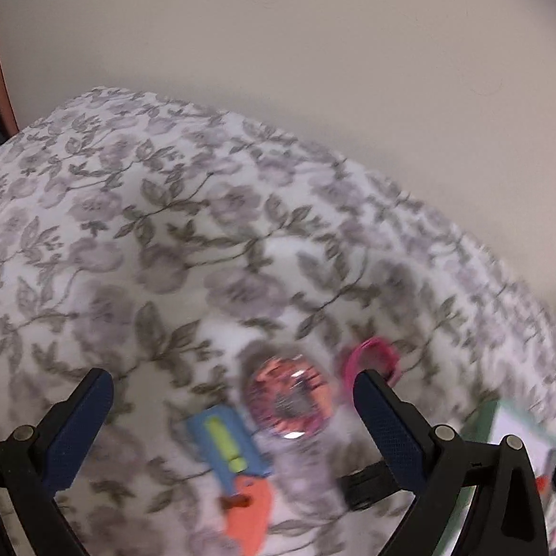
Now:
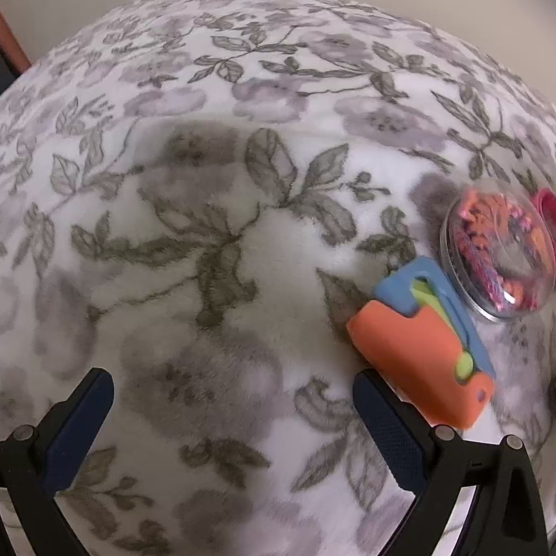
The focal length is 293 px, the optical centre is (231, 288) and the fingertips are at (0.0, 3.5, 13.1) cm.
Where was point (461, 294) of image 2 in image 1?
[258, 422]
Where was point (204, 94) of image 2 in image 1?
[122, 255]
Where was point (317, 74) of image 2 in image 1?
[204, 242]
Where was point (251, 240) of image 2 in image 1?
[131, 379]
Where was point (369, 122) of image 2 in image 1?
[227, 294]
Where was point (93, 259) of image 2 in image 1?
[46, 370]
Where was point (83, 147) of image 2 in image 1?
[40, 281]
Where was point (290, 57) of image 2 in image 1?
[191, 220]
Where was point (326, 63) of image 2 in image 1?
[216, 229]
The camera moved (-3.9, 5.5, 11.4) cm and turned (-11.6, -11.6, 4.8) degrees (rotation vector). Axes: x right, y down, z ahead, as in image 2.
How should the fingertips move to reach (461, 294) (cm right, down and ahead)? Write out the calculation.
Match in image 1: (258, 422)
Lens distortion: too large to triangulate
Depth by eye: about 10.3 cm
Right of the camera: about 10.5 cm
Down from the camera: about 0.2 cm
From the fingertips = (right, down, depth) - fingertips = (10.5, 0.2, 10.3) - (0.0, 3.5, 13.1) = (10.5, -3.3, -2.8) cm
Between the fingers? no
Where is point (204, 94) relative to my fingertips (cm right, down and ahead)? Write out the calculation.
Match in image 1: (122, 255)
Lens distortion: too large to triangulate
Depth by eye: about 17.9 cm
Right of the camera: about -2.0 cm
Down from the camera: about -14.2 cm
From the fingertips = (right, down, depth) - fingertips = (-2.0, -14.2, 17.9) - (0.0, 3.5, 13.1) = (-2.0, -17.7, 4.8) cm
Between the fingers? no
